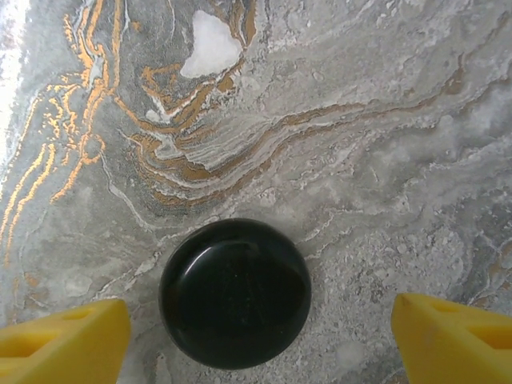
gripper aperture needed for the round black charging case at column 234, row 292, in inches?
1.9 in
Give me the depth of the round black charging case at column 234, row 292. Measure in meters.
0.096 m
